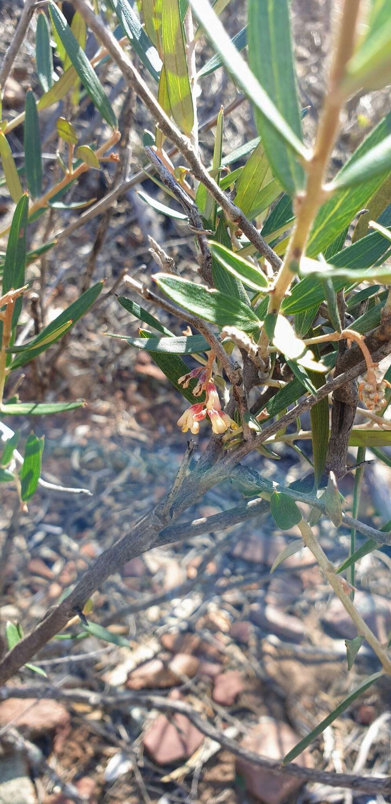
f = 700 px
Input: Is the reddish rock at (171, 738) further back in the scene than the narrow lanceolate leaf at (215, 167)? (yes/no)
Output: yes
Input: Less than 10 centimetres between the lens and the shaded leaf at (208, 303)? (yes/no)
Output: no
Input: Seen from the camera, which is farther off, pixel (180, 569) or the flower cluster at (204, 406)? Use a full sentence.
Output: In terms of distance to the camera, between pixel (180, 569) and the flower cluster at (204, 406) the larger belongs to pixel (180, 569).
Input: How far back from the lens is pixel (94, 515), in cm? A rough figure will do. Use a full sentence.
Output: The camera sees pixel (94, 515) at a depth of 76 centimetres.
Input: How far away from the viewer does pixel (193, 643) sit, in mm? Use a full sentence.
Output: Measured from the camera, pixel (193, 643) is 659 millimetres away.
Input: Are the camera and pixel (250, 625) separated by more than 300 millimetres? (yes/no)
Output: yes
